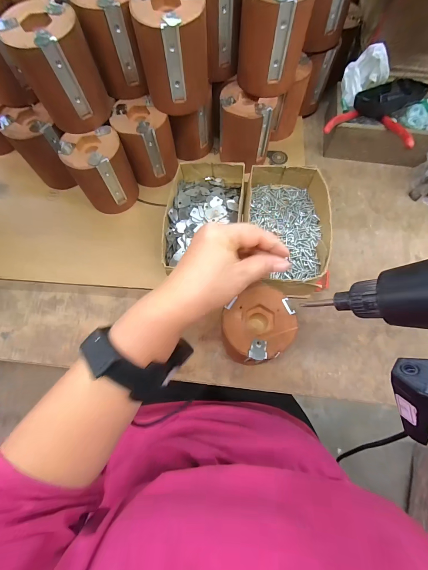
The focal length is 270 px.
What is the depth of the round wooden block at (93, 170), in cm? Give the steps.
Edges: (84, 133), (116, 214)
Actual size ≈ 12.6 cm
Size in pixels = √((116 − 84)² + (214 − 133)²) = 87 px
Depth = focal length × actual size ÷ size in pixels = 270 × 12.6 ÷ 87 = 39.1 cm
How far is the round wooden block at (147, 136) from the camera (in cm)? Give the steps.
Edges: (128, 99), (168, 183)
Actual size ≈ 13.9 cm
Size in pixels = √((168 − 128)² + (183 − 99)²) = 93 px
Depth = focal length × actual size ÷ size in pixels = 270 × 13.9 ÷ 93 = 40.4 cm
